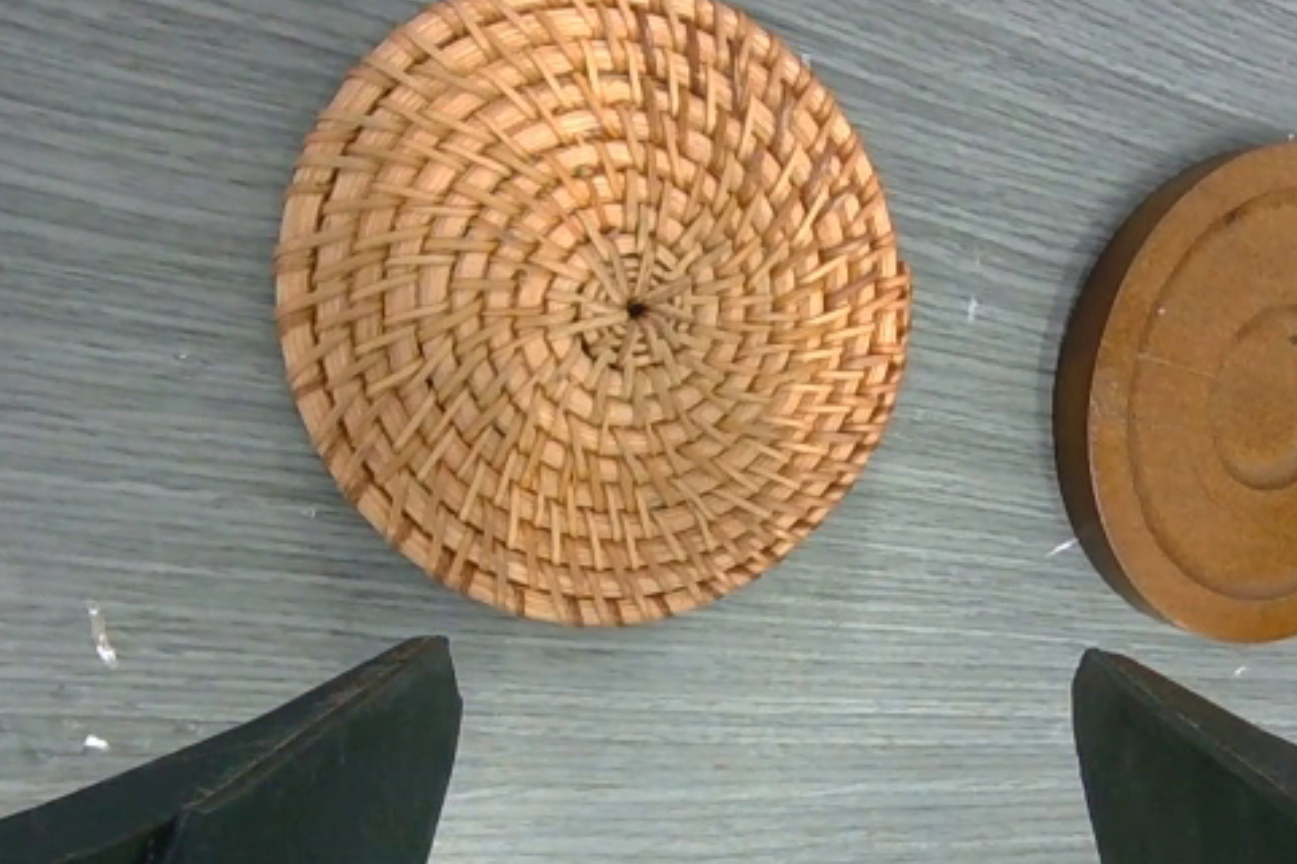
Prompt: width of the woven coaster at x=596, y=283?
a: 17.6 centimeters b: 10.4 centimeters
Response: b

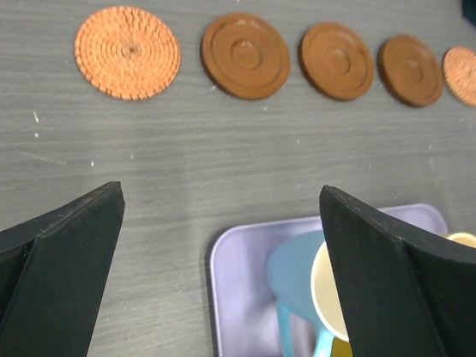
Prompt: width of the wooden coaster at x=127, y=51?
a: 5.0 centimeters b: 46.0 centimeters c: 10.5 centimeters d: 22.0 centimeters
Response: c

